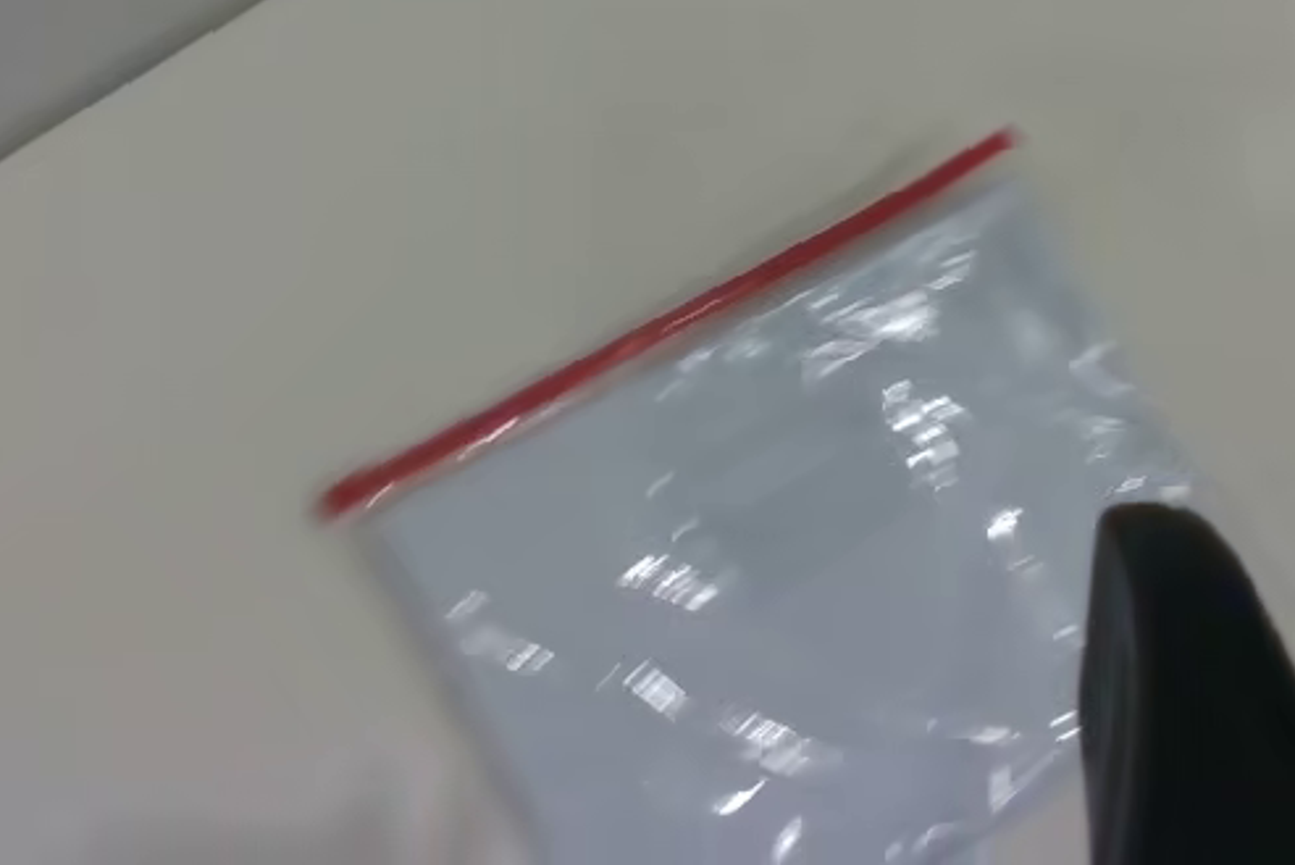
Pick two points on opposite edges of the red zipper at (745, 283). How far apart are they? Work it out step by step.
Actual size ≈ 32.0 cm
Endpoints: (319, 509), (1011, 143)
Apparent size = √((1011 − 319)² + (509 − 143)²) = 783 px
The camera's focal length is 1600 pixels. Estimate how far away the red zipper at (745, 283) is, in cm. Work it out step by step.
Distance = focal length × actual size / apparent size = 1600 × 32.0 / 783 = 65.4 cm
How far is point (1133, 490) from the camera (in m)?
0.65
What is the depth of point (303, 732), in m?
0.55
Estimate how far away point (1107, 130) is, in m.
0.71
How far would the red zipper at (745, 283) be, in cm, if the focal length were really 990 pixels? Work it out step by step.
Distance = focal length × actual size / apparent size = 990 × 32.0 / 783 = 40.5 cm
